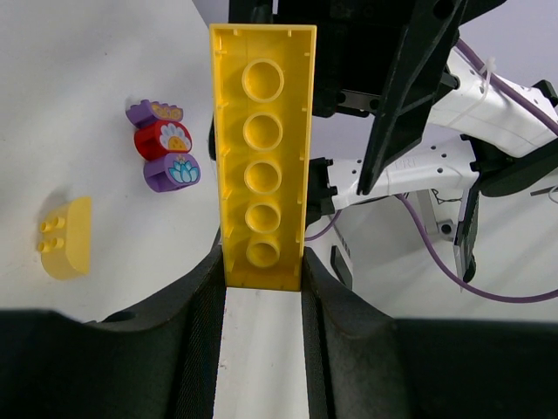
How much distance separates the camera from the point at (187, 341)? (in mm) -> 79 mm.
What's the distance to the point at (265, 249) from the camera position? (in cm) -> 13.4 cm.
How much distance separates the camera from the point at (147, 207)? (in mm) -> 375 mm.
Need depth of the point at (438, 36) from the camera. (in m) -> 0.132 m.
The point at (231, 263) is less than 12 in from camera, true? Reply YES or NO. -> YES.
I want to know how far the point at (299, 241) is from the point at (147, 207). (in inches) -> 11.3 in.
